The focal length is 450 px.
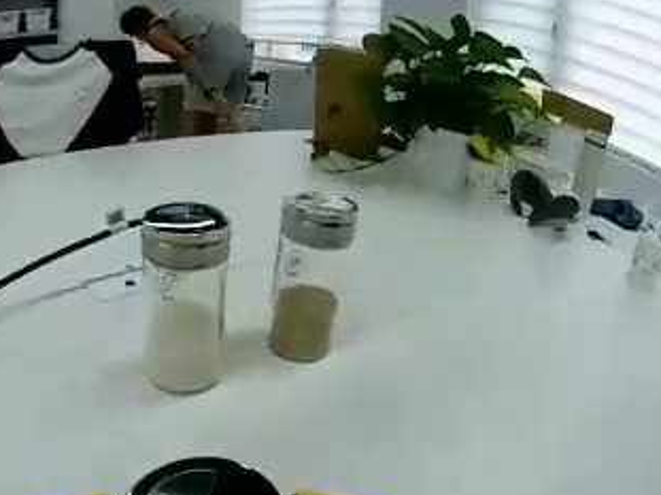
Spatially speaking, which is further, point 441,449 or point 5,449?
point 441,449

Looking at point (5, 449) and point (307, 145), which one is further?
point (307, 145)

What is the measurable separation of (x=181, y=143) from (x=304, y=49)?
2740mm

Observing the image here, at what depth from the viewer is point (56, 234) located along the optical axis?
47.0 centimetres

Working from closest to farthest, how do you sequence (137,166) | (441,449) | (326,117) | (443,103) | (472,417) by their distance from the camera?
(441,449) → (472,417) → (137,166) → (443,103) → (326,117)

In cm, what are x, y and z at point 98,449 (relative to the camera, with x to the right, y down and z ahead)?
(-13.5, 12.1, 22.2)

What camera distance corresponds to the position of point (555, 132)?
1.584 meters

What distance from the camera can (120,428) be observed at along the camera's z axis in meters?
0.241

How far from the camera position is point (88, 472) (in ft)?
0.670

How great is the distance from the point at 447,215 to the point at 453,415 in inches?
19.58

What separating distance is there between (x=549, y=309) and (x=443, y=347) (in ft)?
0.695

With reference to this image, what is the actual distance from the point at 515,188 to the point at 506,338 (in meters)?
0.552

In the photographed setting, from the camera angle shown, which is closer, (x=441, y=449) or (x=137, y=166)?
(x=441, y=449)

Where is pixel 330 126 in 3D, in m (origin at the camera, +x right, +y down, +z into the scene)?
(0.009, -0.278, 1.014)

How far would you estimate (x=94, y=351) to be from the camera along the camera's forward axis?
300 mm

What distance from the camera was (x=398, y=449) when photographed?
27.7cm

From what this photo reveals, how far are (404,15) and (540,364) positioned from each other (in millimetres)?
2775

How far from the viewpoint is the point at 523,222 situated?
2.788 feet

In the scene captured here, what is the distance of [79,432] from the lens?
9.02 inches

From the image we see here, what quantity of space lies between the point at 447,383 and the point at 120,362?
26.2 cm

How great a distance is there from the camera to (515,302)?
51.5cm

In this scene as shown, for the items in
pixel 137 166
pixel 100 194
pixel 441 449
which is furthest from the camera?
pixel 137 166

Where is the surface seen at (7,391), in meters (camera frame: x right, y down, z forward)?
(-0.221, 0.099, 0.239)
